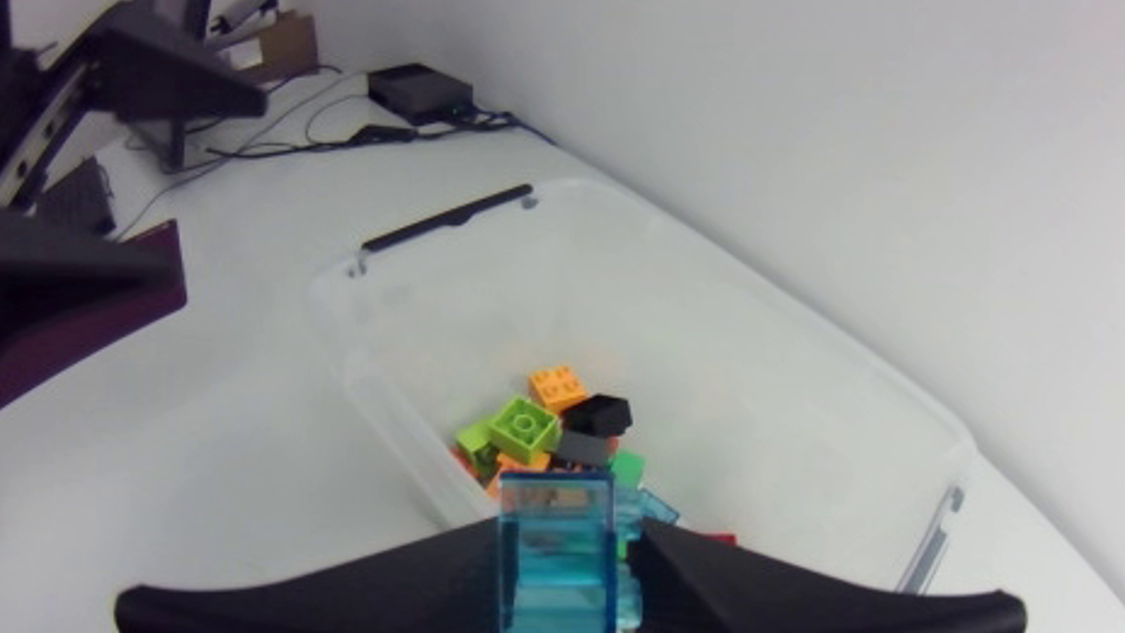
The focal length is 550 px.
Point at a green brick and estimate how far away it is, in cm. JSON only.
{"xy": [522, 430], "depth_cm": 34.5}
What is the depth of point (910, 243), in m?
0.438
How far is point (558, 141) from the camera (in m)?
0.802
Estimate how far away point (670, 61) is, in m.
0.565
